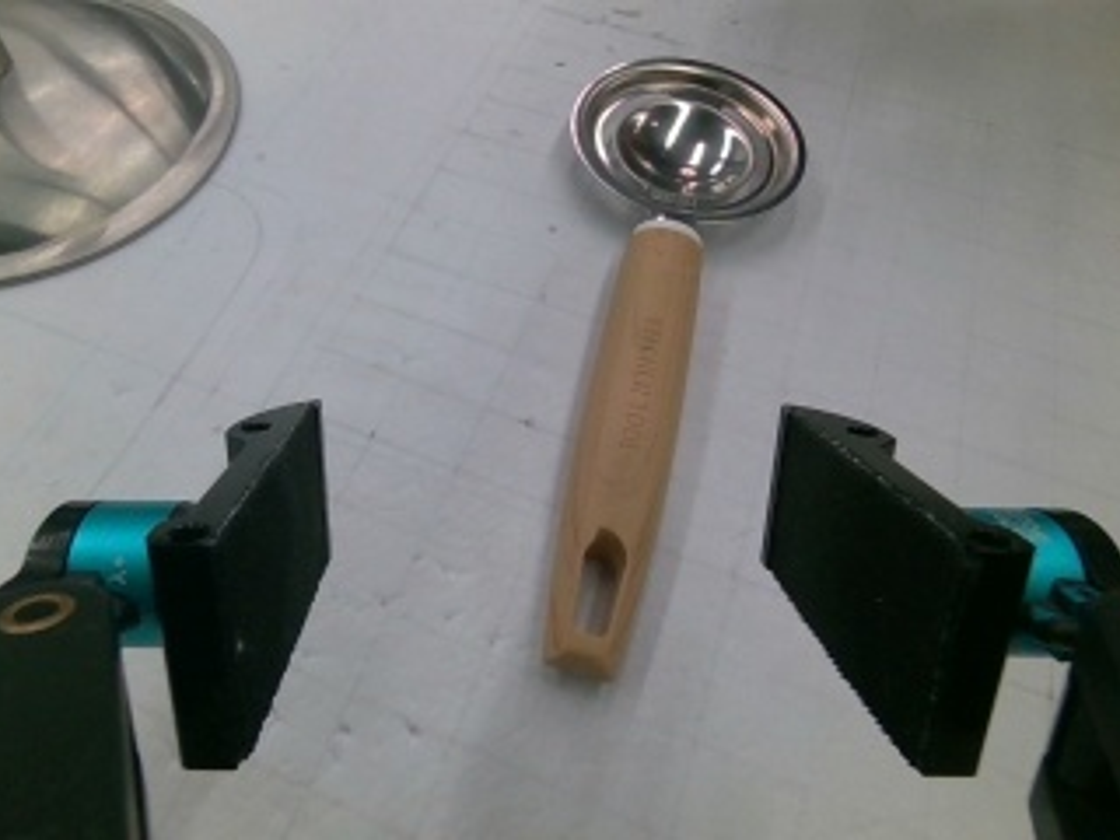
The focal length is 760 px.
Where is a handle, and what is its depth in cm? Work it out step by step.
Pixel: (638, 376)
Endpoints: (580, 439), (670, 456)
Apparent span = √((670 - 580)² + (456 - 439)²) = 92 px
Actual span ≈ 2.2 cm
Distance = focal length × actual span / apparent span = 760 × 2.2 / 92 = 18.2 cm
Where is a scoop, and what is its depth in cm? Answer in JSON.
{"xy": [691, 148], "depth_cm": 24.4}
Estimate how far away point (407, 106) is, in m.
0.27
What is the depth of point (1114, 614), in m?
0.07
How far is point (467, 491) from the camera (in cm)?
19.0
